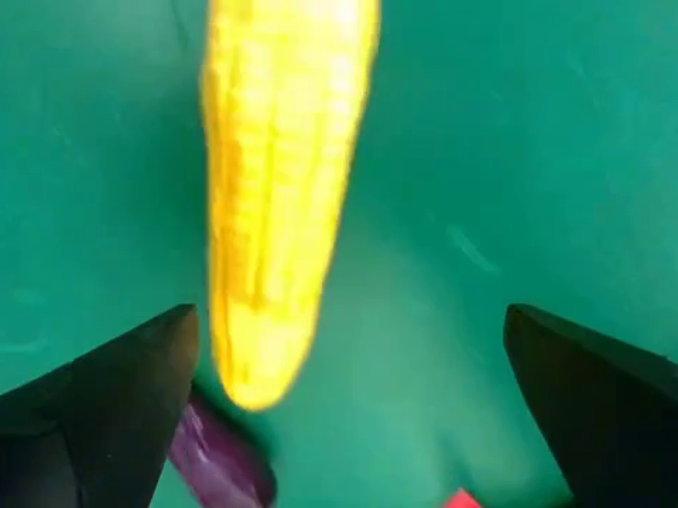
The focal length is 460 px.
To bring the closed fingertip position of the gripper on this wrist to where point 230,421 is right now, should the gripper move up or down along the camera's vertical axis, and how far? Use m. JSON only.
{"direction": "down", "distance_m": 0.043}

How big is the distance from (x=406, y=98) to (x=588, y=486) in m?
0.107

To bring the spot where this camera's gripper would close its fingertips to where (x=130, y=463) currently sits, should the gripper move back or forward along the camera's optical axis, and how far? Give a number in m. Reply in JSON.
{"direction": "back", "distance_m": 0.034}

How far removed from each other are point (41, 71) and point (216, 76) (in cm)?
6.1

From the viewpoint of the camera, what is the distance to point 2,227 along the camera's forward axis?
13.9cm

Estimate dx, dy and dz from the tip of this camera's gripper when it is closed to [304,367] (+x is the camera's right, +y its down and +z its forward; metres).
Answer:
(-0.019, 0.022, 0.054)

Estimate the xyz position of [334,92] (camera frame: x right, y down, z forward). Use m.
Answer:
(-0.001, -0.037, 0.106)

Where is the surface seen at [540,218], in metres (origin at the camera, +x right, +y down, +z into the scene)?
(0.066, -0.012, 0.153)

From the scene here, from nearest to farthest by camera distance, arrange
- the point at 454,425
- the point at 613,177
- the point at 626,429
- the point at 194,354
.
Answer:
1. the point at 626,429
2. the point at 194,354
3. the point at 613,177
4. the point at 454,425

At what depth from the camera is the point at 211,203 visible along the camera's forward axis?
0.401 feet

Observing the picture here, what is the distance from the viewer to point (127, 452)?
0.243 ft

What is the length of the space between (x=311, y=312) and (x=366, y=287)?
2.7cm

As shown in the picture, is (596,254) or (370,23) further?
(596,254)

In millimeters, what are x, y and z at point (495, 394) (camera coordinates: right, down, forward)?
(58, 52, 173)

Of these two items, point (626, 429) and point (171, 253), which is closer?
point (626, 429)

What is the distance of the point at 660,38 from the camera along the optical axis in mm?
139

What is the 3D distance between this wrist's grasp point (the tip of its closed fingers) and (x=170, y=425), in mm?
47

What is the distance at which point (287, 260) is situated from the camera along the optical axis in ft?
0.397

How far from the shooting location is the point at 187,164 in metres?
0.138

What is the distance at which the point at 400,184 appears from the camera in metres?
0.146

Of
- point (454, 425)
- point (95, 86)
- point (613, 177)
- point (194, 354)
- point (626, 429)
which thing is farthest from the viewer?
point (454, 425)

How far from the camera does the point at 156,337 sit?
0.277ft

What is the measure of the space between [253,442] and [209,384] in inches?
1.20

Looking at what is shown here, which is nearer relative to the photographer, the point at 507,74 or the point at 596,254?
the point at 507,74

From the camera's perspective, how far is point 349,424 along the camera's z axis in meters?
0.172

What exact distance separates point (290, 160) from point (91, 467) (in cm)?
7.4

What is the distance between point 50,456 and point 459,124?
13.0 cm
